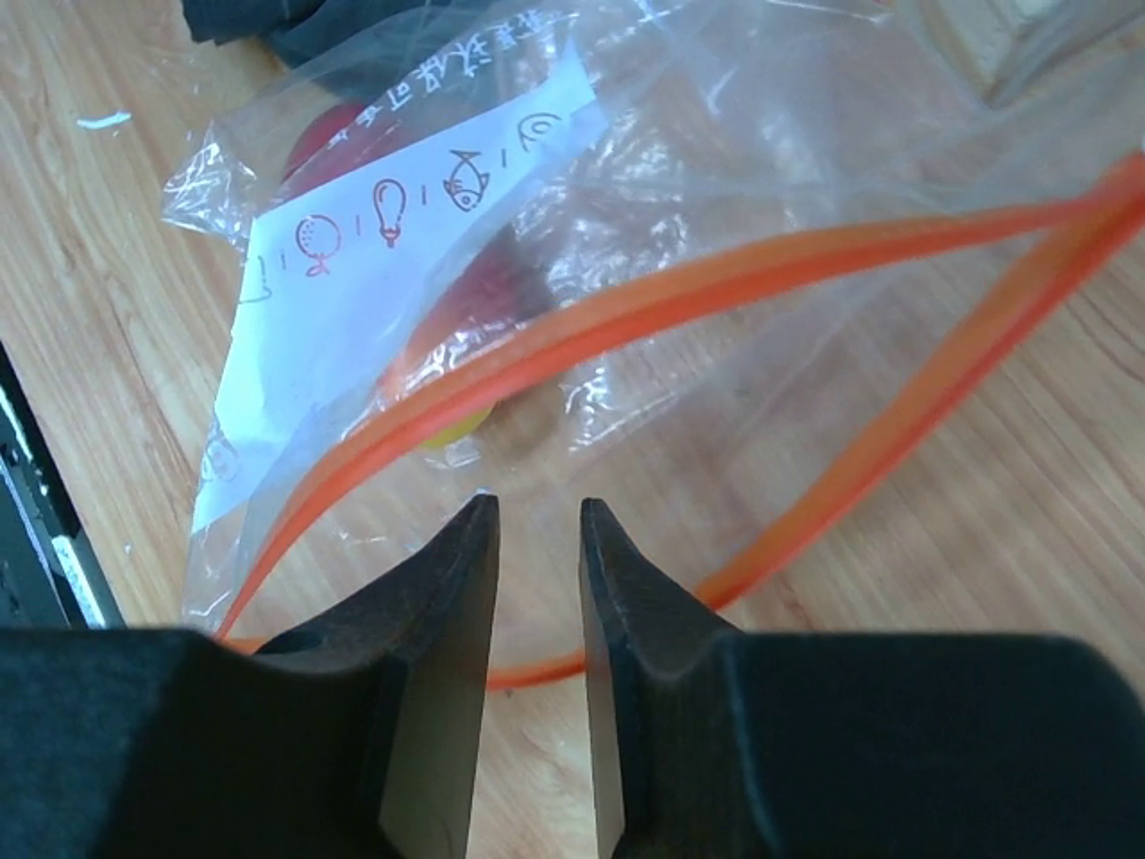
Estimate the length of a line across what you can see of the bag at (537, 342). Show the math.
Actual size ≈ 15.1 cm
Edges: (233, 342), (1015, 342)
Size in the image = 1015 - 233 = 782 px
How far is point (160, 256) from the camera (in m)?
0.31
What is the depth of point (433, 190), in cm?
14.4
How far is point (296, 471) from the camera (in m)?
0.14
